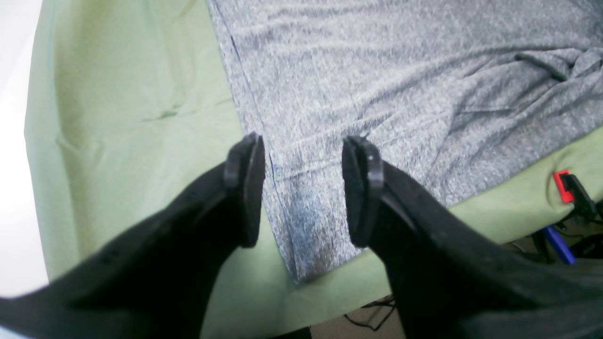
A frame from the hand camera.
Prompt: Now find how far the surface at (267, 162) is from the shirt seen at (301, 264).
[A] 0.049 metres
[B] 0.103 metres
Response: B

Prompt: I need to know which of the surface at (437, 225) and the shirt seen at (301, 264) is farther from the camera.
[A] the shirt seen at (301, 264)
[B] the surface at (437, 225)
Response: A

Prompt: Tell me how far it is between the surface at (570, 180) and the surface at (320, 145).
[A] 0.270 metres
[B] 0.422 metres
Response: A

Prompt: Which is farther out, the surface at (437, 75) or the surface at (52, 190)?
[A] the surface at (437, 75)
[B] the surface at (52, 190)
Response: A

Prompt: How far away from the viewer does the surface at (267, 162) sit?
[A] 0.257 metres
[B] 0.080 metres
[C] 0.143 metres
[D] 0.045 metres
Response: A

